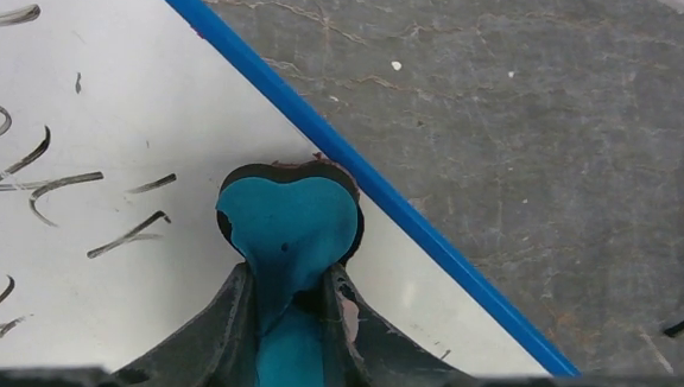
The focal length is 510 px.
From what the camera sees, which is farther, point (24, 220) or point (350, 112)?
point (350, 112)

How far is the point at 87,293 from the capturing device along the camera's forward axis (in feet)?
0.59

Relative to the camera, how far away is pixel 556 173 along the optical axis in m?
0.40

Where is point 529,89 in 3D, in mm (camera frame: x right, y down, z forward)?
(140, -78, 403)

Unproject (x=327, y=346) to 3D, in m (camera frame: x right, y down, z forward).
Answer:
(-0.003, 0.026, 0.088)

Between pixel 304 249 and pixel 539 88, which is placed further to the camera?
pixel 539 88

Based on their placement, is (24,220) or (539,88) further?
(539,88)

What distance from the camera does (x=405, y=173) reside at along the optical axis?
0.35 m

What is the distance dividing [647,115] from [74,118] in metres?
0.45

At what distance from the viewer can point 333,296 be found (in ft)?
0.38

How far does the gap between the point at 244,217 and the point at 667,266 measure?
420 millimetres

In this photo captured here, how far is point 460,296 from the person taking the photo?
0.15 meters

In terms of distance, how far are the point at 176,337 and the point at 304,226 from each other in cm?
4.8

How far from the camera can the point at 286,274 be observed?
128 mm

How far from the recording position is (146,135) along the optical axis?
15.5 centimetres

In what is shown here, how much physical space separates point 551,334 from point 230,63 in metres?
0.32

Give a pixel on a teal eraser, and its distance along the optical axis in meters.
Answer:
(290, 222), 0.127 meters

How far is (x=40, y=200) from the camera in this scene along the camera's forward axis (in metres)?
0.17
